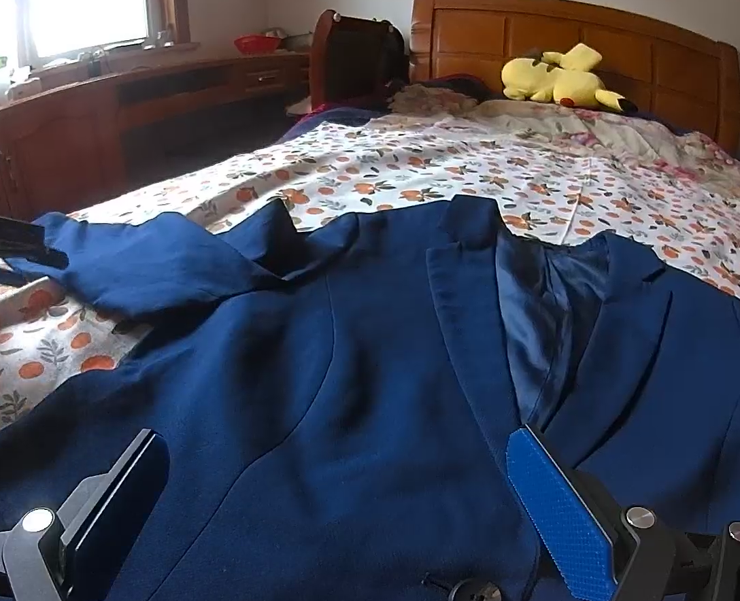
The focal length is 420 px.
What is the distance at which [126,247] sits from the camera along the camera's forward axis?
380 millimetres

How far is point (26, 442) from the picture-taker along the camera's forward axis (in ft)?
0.517

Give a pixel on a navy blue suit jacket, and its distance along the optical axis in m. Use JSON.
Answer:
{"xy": [353, 394], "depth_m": 0.223}

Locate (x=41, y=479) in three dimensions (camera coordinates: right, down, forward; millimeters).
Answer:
(-164, 90, 148)

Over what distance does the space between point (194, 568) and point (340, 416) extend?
10.6 cm

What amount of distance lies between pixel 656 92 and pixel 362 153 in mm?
1443

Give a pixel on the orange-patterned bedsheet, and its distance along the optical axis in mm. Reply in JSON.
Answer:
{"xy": [407, 170], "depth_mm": 642}

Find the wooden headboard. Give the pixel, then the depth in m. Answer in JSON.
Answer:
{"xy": [577, 34], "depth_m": 1.308}

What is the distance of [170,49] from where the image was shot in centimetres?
145.4

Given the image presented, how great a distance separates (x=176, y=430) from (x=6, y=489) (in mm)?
104

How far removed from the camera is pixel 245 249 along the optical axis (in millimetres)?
330

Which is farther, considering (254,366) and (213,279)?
(213,279)

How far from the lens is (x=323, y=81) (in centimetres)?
113.8

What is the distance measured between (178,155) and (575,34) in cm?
161.8

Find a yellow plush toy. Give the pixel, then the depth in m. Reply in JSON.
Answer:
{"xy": [557, 81], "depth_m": 1.282}

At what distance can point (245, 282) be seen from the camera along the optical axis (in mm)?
294

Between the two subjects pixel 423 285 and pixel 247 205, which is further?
pixel 247 205

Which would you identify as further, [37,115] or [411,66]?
[411,66]

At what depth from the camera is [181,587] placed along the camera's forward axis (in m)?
0.121

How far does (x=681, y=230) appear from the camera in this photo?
47.9 cm

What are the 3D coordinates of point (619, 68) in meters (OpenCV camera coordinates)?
(1.027, -0.937, 1.278)
